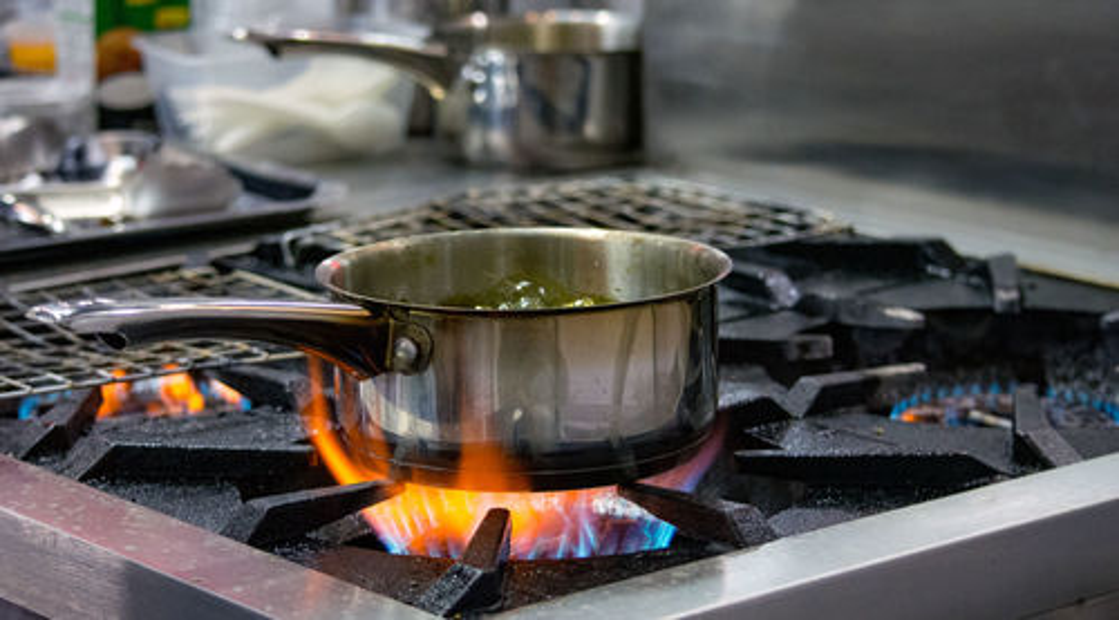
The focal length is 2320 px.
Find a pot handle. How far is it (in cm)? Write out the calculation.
Position in the image: (256, 321)
Edges: (27, 312), (430, 343)
Span in the image = sqrt((430 - 27)^2 + (343 - 312)^2) = 404 px
True span: about 17.5 cm
Depth = focal length * true span / span in the image = 2320 * 17.5 / 404 = 100.5 cm
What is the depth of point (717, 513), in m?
1.00
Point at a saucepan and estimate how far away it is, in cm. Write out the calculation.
Position in the image: (489, 350)
Edges: (39, 316), (710, 363)
Span in the image = sqrt((710 - 39)^2 + (363 - 316)^2) = 673 px
True span: about 29.7 cm
Depth = focal length * true span / span in the image = 2320 * 29.7 / 673 = 102.4 cm
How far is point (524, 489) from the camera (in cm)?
102.9
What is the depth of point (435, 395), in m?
1.02
